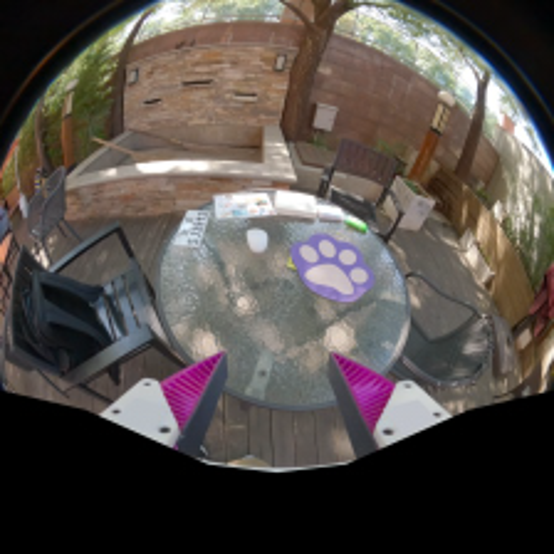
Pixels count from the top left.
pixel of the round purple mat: (337, 265)
